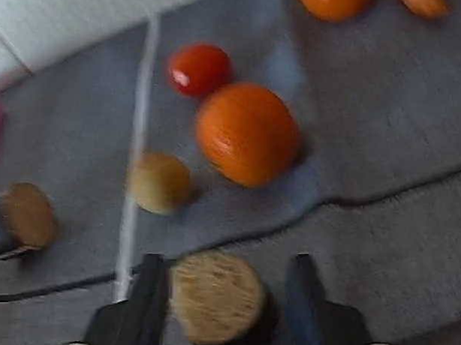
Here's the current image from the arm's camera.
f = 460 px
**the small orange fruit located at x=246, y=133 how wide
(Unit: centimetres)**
4.0 centimetres wide.

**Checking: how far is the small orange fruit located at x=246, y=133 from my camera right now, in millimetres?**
166 millimetres.

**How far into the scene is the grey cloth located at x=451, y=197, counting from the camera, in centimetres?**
The depth is 14.4 centimetres.

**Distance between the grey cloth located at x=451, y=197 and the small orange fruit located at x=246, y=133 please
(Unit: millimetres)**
It comes to 77 millimetres.

